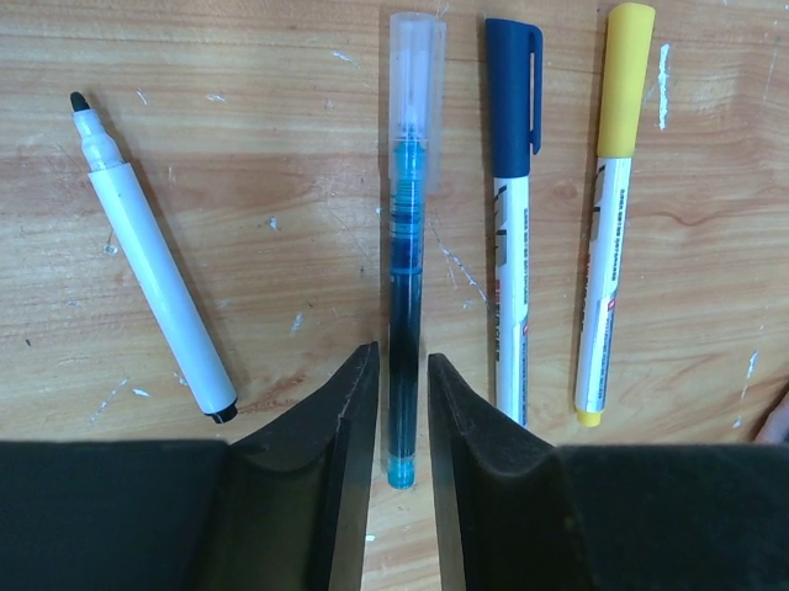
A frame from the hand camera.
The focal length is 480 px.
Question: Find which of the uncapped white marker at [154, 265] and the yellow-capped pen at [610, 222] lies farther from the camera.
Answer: In terms of distance to the camera, between the uncapped white marker at [154, 265] and the yellow-capped pen at [610, 222] the larger belongs to the yellow-capped pen.

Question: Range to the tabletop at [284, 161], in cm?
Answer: The camera sees the tabletop at [284, 161] at a depth of 12.4cm.

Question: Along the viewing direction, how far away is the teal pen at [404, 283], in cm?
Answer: From the lens, the teal pen at [404, 283] is about 13.8cm away.

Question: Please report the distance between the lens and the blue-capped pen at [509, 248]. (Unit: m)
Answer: Looking through the camera, the blue-capped pen at [509, 248] is about 0.146m away.

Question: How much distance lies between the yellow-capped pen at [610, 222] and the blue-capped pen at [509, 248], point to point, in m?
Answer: The real-world distance between the yellow-capped pen at [610, 222] and the blue-capped pen at [509, 248] is approximately 0.037m.

